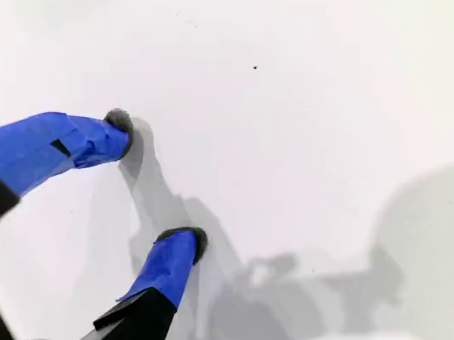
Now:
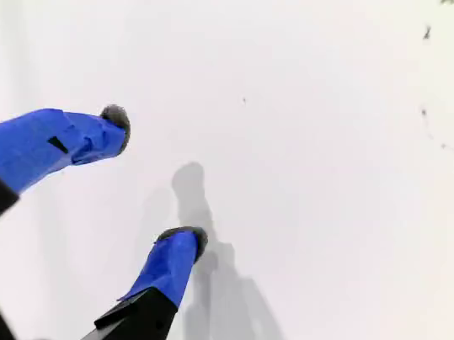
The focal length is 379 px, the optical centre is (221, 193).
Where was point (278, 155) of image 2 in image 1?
[283, 118]
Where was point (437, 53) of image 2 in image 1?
out of view
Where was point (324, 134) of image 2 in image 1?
[340, 84]
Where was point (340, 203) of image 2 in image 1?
[374, 163]
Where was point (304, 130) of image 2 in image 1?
[312, 83]
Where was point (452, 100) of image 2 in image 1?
out of view
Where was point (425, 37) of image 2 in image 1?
out of view
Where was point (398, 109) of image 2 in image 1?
[435, 44]
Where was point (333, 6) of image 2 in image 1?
out of view
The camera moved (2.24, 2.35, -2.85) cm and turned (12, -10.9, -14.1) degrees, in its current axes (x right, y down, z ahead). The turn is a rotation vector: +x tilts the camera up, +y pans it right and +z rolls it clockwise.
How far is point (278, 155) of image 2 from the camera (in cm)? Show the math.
Same point in image 1: (283, 118)
Lens distortion: small
Corrected for the turn = (283, 118) rotated by (-12, 10.9, 14.1) degrees = (366, 223)
Parallax in x = 366 − 278 = 88 px
Pixels from centre = 366 − 221 = 145 px
Depth = (focal length × move right − pixels from centre × move ahead) / parallax = (379 × 2.24 − 145 × (-2.85)) / 88 = (848.96 − (-413.25)) / 88 = 1262.21 / 88 = 14.3 cm
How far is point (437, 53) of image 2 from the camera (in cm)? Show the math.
Same point in image 1: out of view, so can't triangulate
Depth ≈ 10.9 cm
